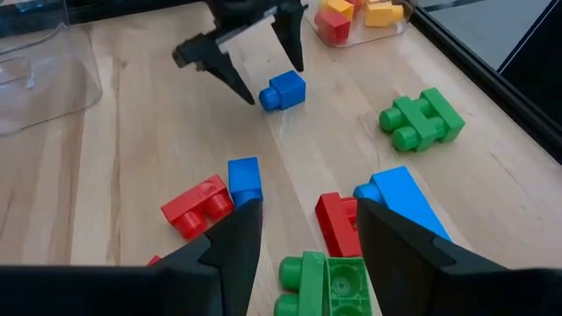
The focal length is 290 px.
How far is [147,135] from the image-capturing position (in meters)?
0.365

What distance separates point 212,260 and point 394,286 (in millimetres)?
50

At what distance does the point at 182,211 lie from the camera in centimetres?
27.1

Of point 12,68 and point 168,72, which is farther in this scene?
point 168,72

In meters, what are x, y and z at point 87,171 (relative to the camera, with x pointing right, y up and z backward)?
(-0.234, -0.014, -0.336)

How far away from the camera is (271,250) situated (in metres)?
0.279

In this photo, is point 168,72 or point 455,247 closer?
point 455,247

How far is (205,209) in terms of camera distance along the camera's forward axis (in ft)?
0.928

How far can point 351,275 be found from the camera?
9.04 inches

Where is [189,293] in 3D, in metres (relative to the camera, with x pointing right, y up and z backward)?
(-0.014, -0.021, -0.043)

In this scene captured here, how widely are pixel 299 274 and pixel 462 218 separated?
184 mm

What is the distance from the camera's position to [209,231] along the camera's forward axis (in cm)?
7.6

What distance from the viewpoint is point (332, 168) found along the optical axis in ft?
1.086

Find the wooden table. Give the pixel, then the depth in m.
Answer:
(140, 150), 0.353 m

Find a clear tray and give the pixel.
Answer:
[399,25]

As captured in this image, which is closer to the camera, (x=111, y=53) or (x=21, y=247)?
(x=21, y=247)

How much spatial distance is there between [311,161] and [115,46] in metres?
0.400

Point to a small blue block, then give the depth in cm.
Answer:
[283, 90], 36.3 cm

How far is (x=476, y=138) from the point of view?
350mm

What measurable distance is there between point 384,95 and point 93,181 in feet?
1.274
